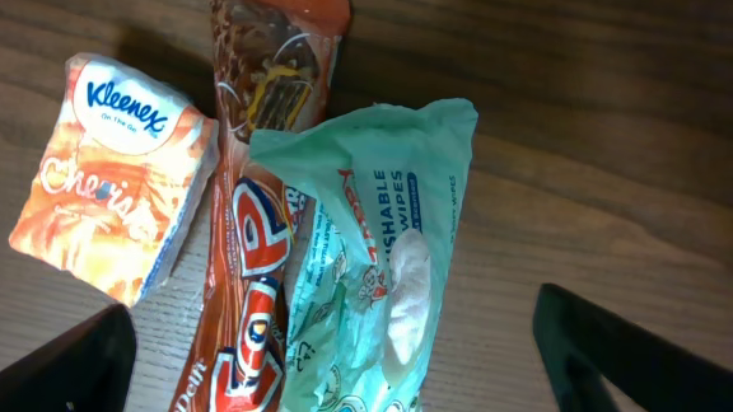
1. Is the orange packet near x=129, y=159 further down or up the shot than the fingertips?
up
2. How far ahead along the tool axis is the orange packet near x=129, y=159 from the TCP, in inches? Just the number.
2
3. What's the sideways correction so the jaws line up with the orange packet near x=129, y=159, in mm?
left 63
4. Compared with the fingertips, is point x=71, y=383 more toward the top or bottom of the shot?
bottom
